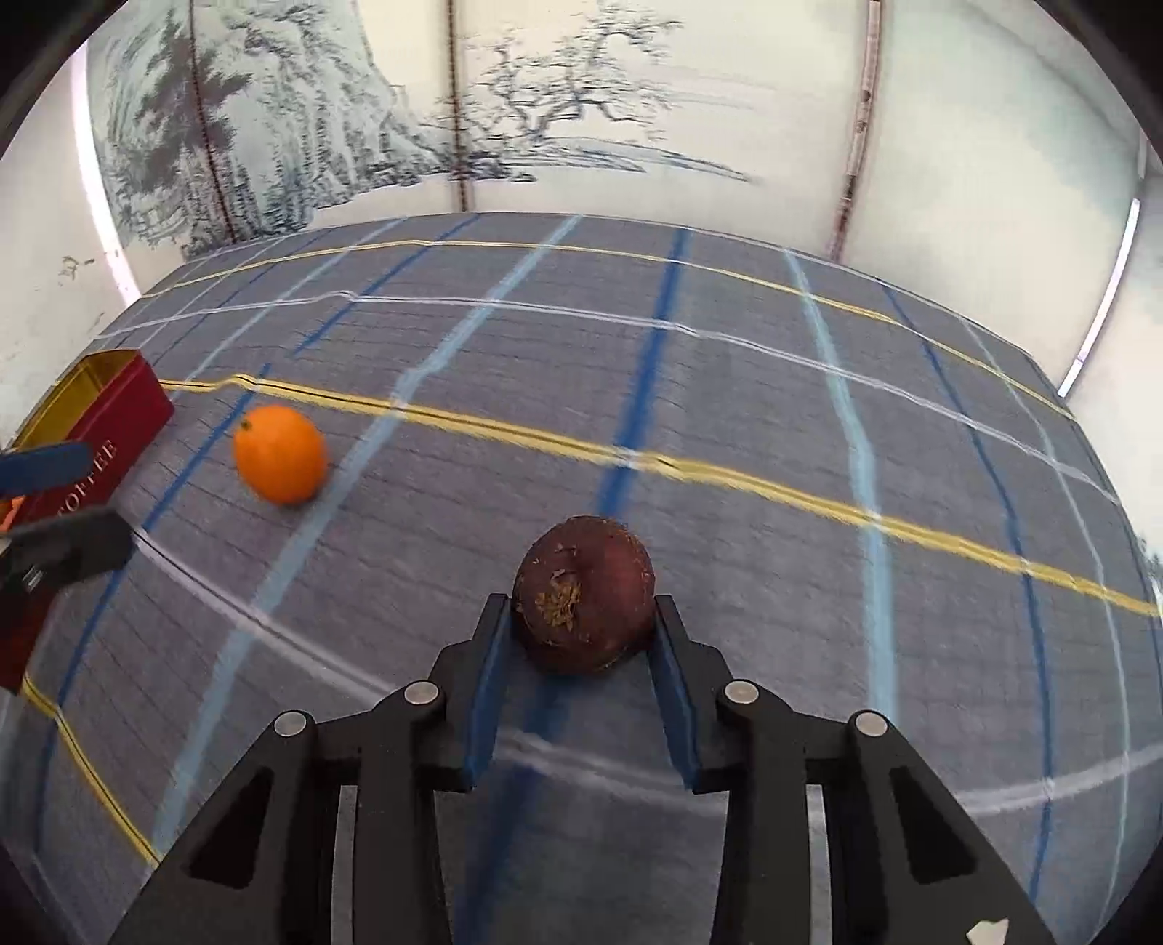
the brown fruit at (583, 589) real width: 1.4 in
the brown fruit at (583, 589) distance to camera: 4.2 in
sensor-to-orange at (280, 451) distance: 5.2 in
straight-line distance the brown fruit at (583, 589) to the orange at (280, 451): 4.6 in
